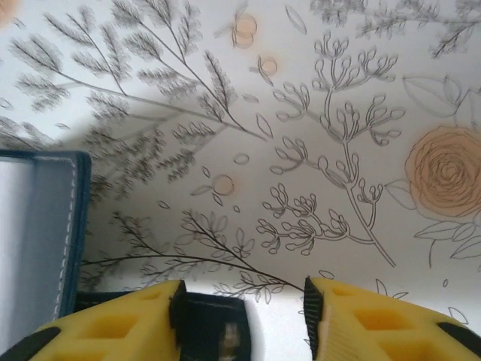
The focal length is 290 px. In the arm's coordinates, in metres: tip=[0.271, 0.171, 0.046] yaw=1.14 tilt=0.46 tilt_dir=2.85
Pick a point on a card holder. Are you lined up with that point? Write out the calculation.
Card holder: at (43, 184)
Spot straight below the gripper: (250, 263)
Error right in the picture: about -0.080 m
Error up in the picture: about 0.036 m
Picture right, in the arm's axes = (cos(yaw), sin(yaw)) = (cos(1.14), sin(1.14)) = (0.418, 0.909)
Picture up, in the arm's axes = (-sin(yaw), cos(yaw)) = (-0.909, 0.418)
Move = error right * picture right + error up * picture up = -0.080 * (0.418, 0.909) + 0.036 * (-0.909, 0.418) = (-0.066, -0.058) m
New position = tip + move = (0.271, 0.171) + (-0.066, -0.058) = (0.205, 0.113) m
Length of the move = sqrt((-0.066)^2 + (-0.058)^2) = 0.088 m
Lined up (within 0.02 m)? 0.088 >= 0.02, so no
